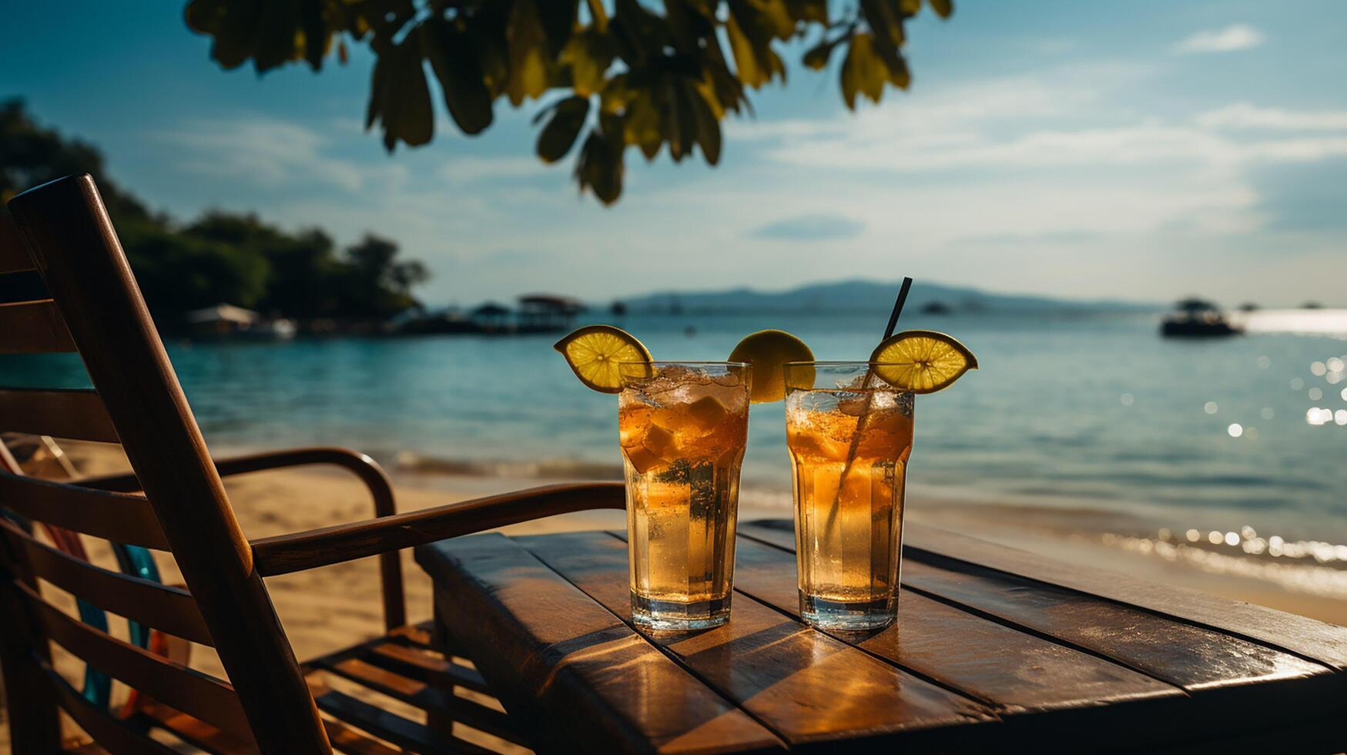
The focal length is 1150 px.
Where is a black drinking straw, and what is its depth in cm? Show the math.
Location: (866, 406)
Edge pixels: (826, 530), (906, 276)
Size in the image = sqrt((906 - 826)^2 + (530 - 276)^2) = 266 px
Actual size: about 14.8 cm
Depth = focal length * actual size / size in the image = 1150 * 14.8 / 266 = 64.0 cm
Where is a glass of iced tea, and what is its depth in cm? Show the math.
Location: (681, 488)
Edge pixels: (679, 629), (685, 361)
Size in the image = sqrt((685 - 679)^2 + (629 - 361)^2) = 268 px
Actual size: about 15.0 cm
Depth = focal length * actual size / size in the image = 1150 * 15.0 / 268 = 64.4 cm
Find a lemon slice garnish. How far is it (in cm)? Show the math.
Location: (922, 360)
Edge pixels: (870, 360), (976, 360)
Size in the image = 976 - 870 = 106 px
Actual size: about 6.1 cm
Depth = focal length * actual size / size in the image = 1150 * 6.1 / 106 = 66.2 cm
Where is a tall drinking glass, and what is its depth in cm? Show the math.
Location: (847, 491)
Edge pixels: (842, 361), (852, 629)
Size in the image = sqrt((852 - 842)^2 + (629 - 361)^2) = 268 px
Actual size: about 15.0 cm
Depth = focal length * actual size / size in the image = 1150 * 15.0 / 268 = 64.4 cm
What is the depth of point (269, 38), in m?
0.900
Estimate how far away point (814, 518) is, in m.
0.656
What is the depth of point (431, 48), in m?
0.889
